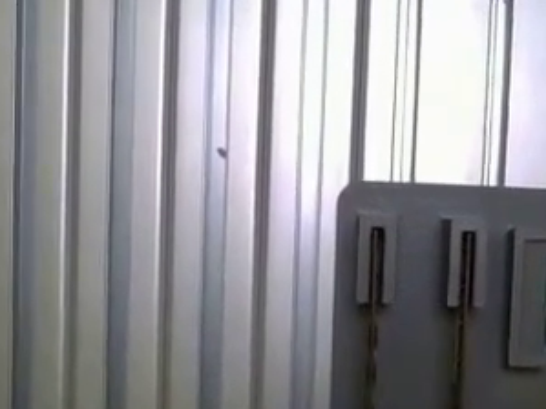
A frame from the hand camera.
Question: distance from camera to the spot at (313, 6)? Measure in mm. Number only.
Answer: 316

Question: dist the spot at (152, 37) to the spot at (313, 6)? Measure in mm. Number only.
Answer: 68

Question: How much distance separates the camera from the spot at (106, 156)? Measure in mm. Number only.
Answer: 322

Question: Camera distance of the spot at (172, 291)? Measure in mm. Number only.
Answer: 316

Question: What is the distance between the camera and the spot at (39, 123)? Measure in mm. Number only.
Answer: 326

